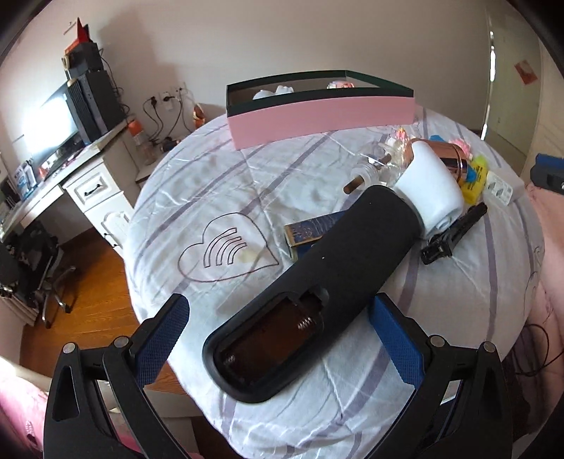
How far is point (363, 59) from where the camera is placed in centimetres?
109.3

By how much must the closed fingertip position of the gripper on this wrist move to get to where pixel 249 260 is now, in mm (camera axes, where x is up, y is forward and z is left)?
(17, 8, 18)

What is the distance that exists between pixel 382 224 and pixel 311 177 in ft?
0.32

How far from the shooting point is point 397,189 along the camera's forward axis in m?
0.14

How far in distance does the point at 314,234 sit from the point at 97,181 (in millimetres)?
1039

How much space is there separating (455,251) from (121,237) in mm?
1285

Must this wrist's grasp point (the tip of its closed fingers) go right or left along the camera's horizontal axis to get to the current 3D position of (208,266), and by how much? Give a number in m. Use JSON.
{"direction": "left", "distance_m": 0.046}

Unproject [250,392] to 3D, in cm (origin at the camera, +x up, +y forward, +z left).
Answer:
(-7.2, 7.9, 1.2)

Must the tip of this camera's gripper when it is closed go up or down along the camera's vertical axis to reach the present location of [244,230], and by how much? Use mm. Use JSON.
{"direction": "up", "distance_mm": 36}

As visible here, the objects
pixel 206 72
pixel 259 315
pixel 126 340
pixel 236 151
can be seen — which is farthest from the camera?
pixel 206 72

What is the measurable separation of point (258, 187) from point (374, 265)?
0.415 feet

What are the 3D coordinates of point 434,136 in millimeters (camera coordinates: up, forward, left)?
(122, 203, -201)

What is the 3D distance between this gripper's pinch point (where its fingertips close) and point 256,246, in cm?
3.2

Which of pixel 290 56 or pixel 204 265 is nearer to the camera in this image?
pixel 204 265

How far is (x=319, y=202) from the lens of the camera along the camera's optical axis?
0.17 meters

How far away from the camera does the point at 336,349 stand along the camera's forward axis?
9.4cm

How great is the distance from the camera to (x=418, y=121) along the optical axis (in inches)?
10.61

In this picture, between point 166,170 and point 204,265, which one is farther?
point 166,170

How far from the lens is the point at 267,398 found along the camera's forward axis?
81 millimetres

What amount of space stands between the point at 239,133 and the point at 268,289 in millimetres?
209

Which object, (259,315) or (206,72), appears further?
(206,72)

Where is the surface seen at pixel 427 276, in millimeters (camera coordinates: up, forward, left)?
(-27, 107, -92)

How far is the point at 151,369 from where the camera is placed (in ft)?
0.21

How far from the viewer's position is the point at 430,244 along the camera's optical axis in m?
0.11

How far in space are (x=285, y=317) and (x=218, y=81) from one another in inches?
54.52

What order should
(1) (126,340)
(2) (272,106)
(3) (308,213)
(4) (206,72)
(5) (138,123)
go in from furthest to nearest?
(4) (206,72) → (5) (138,123) → (2) (272,106) → (3) (308,213) → (1) (126,340)

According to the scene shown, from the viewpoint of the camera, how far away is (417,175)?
11.5cm
